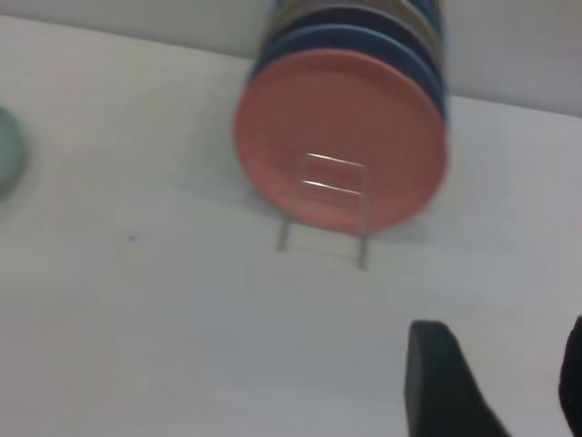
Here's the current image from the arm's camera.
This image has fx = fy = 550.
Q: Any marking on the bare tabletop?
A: Yes, there is a small dark speck on the pale surface.
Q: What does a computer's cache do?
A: A cache keeps recently or often used data close at hand so it can be fetched faster.
Q: Guess how far the rack at (333,185) is from the lens. Answer in a sentence.
A: The camera is 22.3 in from the rack at (333,185).
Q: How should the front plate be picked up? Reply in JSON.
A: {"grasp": "pinch the rim", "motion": "lift it straight up out of the wire holder", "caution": "avoid knocking the plates behind it"}
Q: what's the gap in depth from point (335,124) to point (102,62)
Tell me briefly.
A: Around 9.4 in, I think.
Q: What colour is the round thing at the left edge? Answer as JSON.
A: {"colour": "green"}
Q: Tell me how far into the scene point (262,92) sits, measured from the camera. Answer in a sentence.
A: It's roughly 19.5 in from the lens.
